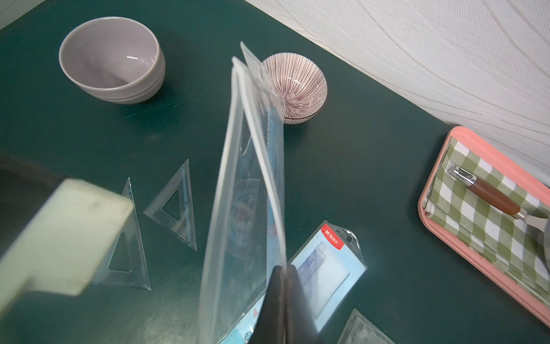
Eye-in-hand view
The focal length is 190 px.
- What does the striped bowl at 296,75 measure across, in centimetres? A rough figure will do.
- 8 cm
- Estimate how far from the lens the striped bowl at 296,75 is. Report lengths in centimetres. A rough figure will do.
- 33 cm
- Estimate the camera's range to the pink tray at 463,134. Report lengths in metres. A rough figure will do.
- 0.38 m
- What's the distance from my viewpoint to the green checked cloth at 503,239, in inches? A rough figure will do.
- 13 in
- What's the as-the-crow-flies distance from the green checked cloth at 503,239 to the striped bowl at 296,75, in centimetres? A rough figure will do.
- 44 cm
